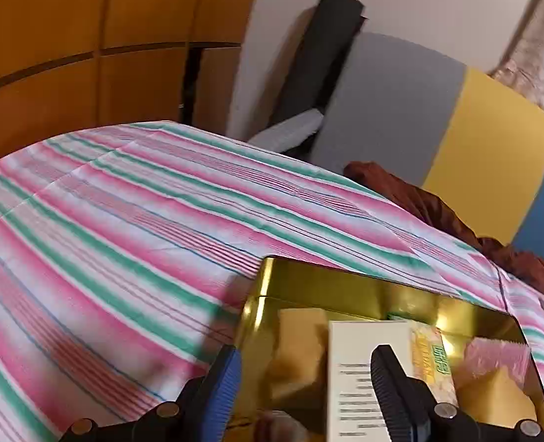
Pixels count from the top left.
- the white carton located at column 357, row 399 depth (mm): 138
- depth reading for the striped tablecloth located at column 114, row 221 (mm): 338
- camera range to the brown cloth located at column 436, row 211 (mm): 533
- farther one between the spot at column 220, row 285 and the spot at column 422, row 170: spot at column 422, row 170
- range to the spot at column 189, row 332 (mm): 237
